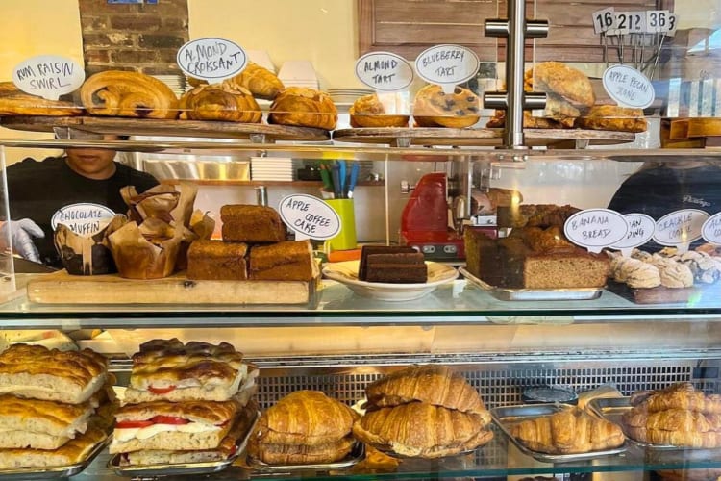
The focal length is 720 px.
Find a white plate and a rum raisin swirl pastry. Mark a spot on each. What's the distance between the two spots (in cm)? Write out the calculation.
White plate: at (387, 289), depth ≈ 89.5 cm
Rum raisin swirl pastry: at (128, 95), depth ≈ 85.9 cm
Gap in the image plane ≈ 38.9 cm
Depth gap = 89.5 − 85.9 = 3.6 cm
Total distance = √(gap in the image plane² + depth gap²) = √(38.9² + 3.6²) = 39.1 cm
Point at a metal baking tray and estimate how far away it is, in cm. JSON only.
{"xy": [185, 466], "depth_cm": 87.0}
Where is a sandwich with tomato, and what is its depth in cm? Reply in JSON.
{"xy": [187, 372], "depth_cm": 90.7}
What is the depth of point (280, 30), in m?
0.945
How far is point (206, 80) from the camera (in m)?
0.869
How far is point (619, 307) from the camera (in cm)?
88.9
